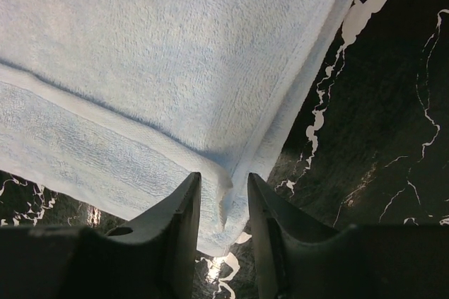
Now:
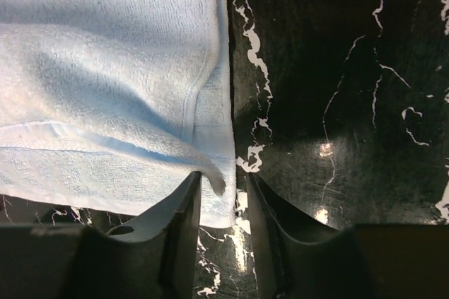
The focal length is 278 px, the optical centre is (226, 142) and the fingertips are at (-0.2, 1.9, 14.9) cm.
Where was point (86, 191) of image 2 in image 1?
[74, 179]
